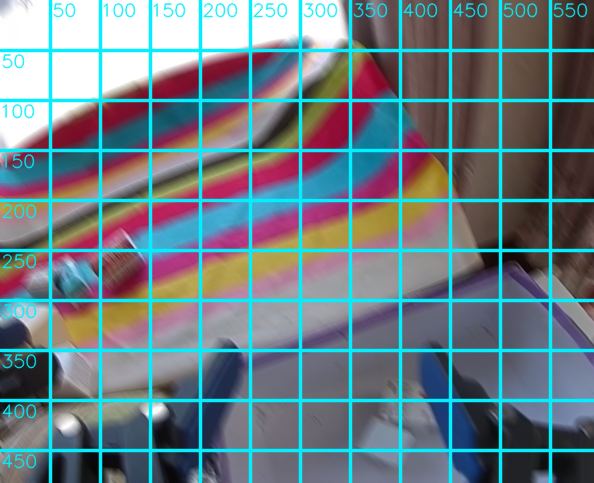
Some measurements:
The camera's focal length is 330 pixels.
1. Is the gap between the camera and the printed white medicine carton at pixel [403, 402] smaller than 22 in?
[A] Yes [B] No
[A]
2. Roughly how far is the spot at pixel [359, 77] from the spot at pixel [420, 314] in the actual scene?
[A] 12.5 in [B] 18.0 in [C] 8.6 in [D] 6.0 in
[A]
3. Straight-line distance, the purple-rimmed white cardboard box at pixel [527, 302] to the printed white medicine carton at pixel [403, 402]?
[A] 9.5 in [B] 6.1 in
[B]
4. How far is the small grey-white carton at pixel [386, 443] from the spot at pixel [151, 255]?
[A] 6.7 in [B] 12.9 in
[B]
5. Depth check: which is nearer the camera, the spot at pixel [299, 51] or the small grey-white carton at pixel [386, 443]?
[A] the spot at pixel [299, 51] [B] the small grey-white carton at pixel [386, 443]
[B]
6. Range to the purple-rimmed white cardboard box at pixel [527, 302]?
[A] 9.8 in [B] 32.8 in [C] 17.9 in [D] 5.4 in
[A]
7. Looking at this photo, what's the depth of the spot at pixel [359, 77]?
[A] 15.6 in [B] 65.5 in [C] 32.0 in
[A]
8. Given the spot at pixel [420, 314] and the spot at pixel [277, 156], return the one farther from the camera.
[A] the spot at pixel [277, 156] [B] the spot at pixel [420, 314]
[A]
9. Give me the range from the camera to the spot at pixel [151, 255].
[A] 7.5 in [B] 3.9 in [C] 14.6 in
[C]
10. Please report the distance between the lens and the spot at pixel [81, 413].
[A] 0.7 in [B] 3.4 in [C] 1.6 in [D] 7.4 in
[D]
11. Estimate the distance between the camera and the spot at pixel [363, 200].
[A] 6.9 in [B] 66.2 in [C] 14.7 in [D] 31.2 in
[C]
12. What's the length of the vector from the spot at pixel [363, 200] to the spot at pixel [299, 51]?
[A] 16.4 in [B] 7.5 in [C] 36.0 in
[A]
